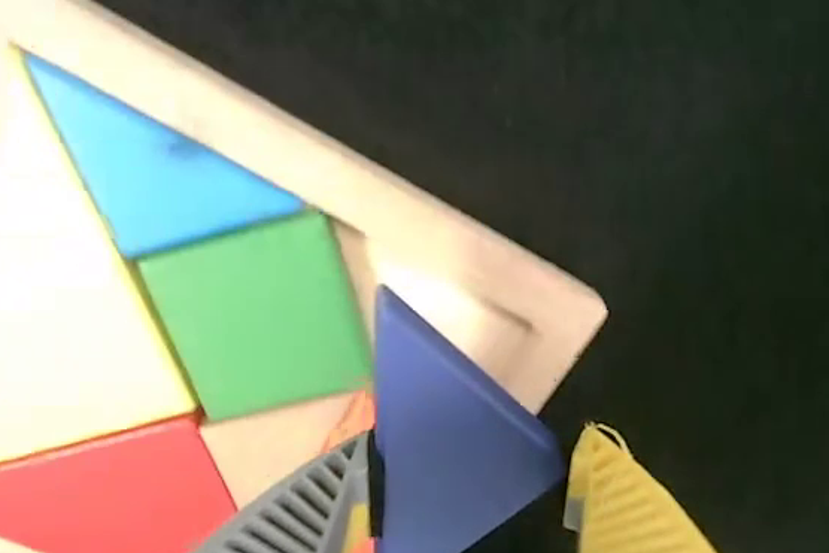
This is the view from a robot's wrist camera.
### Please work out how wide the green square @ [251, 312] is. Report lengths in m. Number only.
0.036

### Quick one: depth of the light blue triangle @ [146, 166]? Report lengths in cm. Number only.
11.6

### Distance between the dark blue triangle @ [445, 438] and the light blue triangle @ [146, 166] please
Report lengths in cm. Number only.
7.1

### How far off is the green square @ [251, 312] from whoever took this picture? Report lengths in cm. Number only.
12.8

